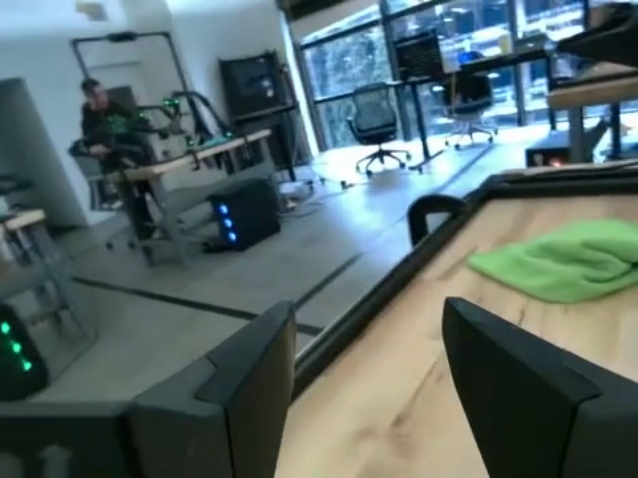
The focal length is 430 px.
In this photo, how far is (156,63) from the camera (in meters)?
4.322

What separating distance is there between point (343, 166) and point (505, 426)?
5.604m

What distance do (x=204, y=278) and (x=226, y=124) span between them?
1789mm

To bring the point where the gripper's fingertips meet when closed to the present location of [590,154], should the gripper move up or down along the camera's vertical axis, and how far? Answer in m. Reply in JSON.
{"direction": "up", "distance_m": 0.403}

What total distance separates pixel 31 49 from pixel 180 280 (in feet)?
12.114

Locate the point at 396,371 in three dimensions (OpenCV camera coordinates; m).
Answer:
(0.071, 0.121, 0.393)

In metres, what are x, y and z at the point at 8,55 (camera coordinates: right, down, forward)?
(-3.460, -2.052, 4.840)

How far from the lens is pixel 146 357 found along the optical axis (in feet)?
7.550

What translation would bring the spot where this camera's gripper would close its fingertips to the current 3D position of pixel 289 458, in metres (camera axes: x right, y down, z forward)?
(-0.035, 0.148, 0.218)

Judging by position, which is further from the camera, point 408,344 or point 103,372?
point 103,372

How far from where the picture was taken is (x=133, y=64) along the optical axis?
4211 mm

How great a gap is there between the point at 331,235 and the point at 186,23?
9.518ft

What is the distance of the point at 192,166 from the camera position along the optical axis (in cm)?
340.2

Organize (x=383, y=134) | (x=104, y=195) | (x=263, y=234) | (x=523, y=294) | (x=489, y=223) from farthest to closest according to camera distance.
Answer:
(x=383, y=134), (x=104, y=195), (x=263, y=234), (x=489, y=223), (x=523, y=294)

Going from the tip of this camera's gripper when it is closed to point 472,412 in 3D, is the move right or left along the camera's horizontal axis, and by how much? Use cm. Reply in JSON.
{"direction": "right", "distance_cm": 2.0}

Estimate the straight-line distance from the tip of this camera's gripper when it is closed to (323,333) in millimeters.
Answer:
355

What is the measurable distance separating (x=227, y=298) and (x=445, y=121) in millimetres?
3308

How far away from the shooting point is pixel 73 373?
2332 millimetres

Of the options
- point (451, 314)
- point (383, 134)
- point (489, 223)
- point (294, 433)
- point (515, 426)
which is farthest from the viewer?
point (383, 134)

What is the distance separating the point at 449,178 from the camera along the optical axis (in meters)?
3.975

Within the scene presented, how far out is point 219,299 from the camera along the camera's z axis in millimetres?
2777

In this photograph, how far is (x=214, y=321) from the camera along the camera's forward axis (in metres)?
2.486

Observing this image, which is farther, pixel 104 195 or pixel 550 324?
pixel 104 195

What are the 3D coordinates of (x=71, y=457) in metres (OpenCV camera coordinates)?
(-0.021, 0.019, 0.037)

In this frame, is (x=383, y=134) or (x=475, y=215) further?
(x=383, y=134)

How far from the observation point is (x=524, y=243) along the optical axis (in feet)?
1.690

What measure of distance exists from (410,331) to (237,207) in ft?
10.423
